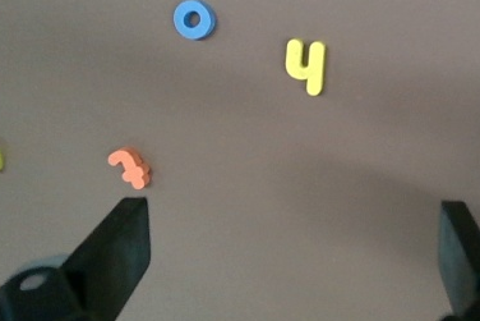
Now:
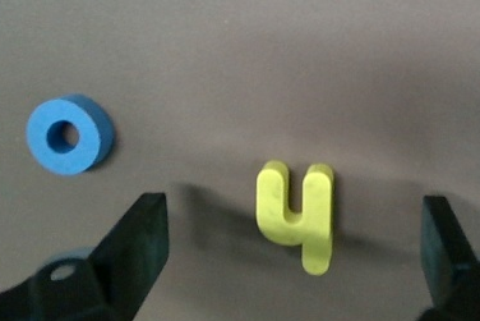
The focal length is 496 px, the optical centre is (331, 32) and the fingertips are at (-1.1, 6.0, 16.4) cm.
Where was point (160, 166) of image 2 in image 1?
[238, 39]
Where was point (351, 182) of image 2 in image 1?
[335, 52]
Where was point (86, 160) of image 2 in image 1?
[202, 32]
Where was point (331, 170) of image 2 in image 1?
[324, 45]
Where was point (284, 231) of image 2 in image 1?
[298, 72]
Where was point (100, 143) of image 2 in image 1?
[210, 24]
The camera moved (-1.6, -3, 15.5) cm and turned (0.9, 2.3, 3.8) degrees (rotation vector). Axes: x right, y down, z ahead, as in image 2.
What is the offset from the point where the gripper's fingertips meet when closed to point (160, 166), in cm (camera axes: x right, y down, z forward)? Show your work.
Same point in image 1: (238, 39)
Lens distortion: small
Without the rotation = (238, 39) rotated by (-0.9, -2.3, -3.8) degrees = (218, 54)
Disparity in y = 54 − 166 = -112 px
Pixels from centre = 54 − 32 = 22 px
Depth = (focal length × move down − pixels from centre × move ahead) / disparity = (496 × (-3) − 22 × 15.5) / (-112) = (-1488 − 341) / (-112) = -1829 / (-112) = 16.3 cm
Right of the camera = (x − centre x) × depth / focal length = (160 − 331) × 16.3 / 496 = -5.6 cm
Down from the camera = (y − centre y) × depth / focal length = (166 − 32) × 16.3 / 496 = 4.4 cm
Offset = (right, down, depth) − fingertips = (-5.6, 4.4, 16.3) − (-1.1, 6.0, 16.4) = (-4.5, -1.6, -0.1) cm
Is that point where the fingertips would close? maybe
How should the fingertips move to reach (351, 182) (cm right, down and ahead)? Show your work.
Same point in image 1: (335, 52)
Lens distortion: small
Without the rotation = (335, 52) rotated by (-0.9, -2.3, -3.8) degrees = (317, 60)
Disparity in y = 60 − 182 = -122 px
Pixels from centre = 60 − 32 = 28 px
Depth = (focal length × move down − pixels from centre × move ahead) / disparity = (496 × (-3) − 28 × 15.5) / (-122) = (-1488 − 434) / (-122) = -1922 / (-122) = 15.8 cm
Right of the camera = (x − centre x) × depth / focal length = (351 − 331) × 15.8 / 496 = 0.6 cm
Down from the camera = (y − centre y) × depth / focal length = (182 − 32) × 15.8 / 496 = 4.8 cm
Offset = (right, down, depth) − fingertips = (0.6, 4.8, 15.8) − (-1.1, 6.0, 16.4) = (1.7, -1.2, -0.6) cm
Is that point where the fingertips would close? maybe
